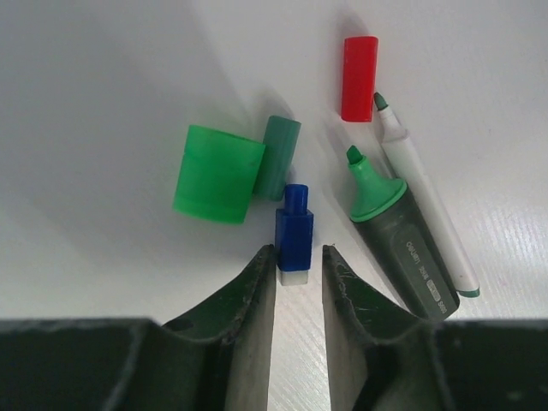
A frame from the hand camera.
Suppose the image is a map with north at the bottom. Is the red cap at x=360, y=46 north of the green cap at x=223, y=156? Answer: no
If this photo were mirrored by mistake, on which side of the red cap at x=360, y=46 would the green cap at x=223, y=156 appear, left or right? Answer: right
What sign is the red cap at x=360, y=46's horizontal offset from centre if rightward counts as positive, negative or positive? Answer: positive
